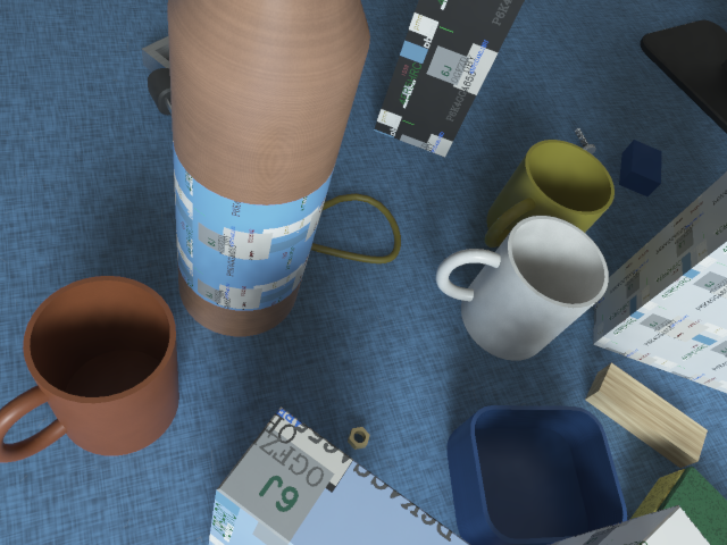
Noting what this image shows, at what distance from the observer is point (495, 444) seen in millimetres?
431

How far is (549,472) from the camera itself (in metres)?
0.429

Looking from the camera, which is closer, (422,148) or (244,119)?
(244,119)

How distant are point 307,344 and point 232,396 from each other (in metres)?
0.066

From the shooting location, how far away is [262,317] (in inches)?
16.36

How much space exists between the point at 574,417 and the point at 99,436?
310mm

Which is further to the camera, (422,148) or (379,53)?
(379,53)

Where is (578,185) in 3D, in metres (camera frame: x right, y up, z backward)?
(0.192, 0.078, -0.532)

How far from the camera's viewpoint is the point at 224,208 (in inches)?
12.17

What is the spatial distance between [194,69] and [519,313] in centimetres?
27.7

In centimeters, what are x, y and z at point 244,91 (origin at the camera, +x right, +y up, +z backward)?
(-4.8, 7.4, -24.3)

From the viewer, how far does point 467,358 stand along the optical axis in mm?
467

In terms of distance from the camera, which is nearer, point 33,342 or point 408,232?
point 33,342

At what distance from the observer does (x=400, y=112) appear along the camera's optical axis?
550 mm

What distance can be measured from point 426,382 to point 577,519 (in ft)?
0.460

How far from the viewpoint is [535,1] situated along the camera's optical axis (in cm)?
77.1

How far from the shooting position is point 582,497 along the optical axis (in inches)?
16.75

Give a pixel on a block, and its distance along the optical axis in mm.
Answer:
(646, 416), 454 mm

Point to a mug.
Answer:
[559, 182]
